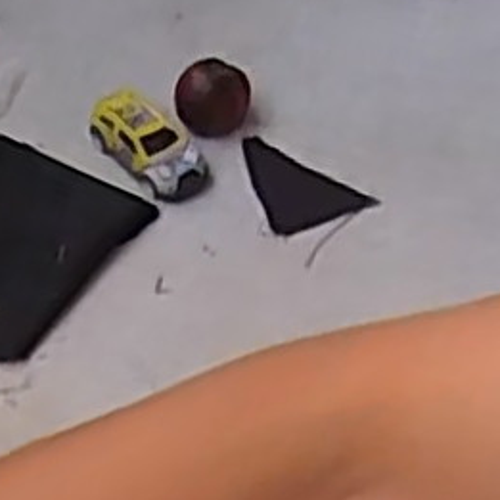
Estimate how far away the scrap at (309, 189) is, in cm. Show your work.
Opposite edges: (243, 138), (372, 207)
True span ~ 6.8 cm
Span in pixels = sqrt((372 - 243)**2 + (207 - 138)**2) = 146 px
Focal length ~ 1290 px
Depth = focal length * true span / span in pixels = 1290 * 6.8 / 146 = 60.1 cm
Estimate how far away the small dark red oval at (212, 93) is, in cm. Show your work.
Opposite edges: (212, 57), (212, 139)
True span ~ 3.9 cm
Span in pixels = 139 - 57 = 82 px
Depth = focal length * true span / span in pixels = 1290 * 3.9 / 82 = 61.4 cm
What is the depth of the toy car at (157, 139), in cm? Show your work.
Opposite edges: (99, 99), (201, 191)
True span ~ 6.4 cm
Span in pixels = sqrt((201 - 99)**2 + (191 - 99)**2) = 137 px
Depth = focal length * true span / span in pixels = 1290 * 6.4 / 137 = 60.3 cm
